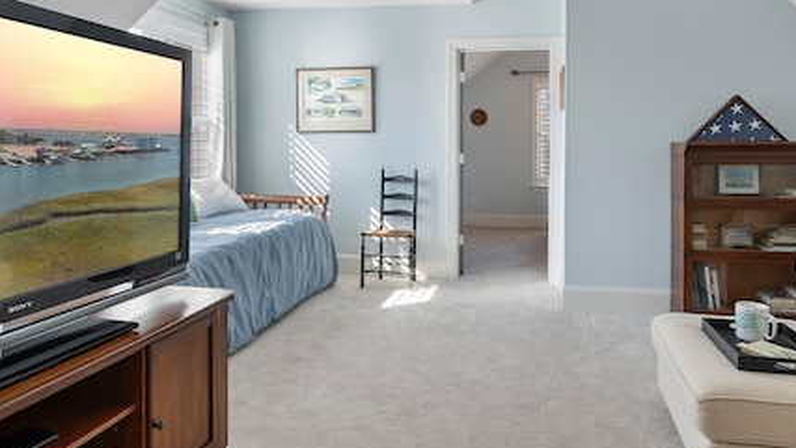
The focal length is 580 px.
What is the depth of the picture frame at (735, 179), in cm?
357.2
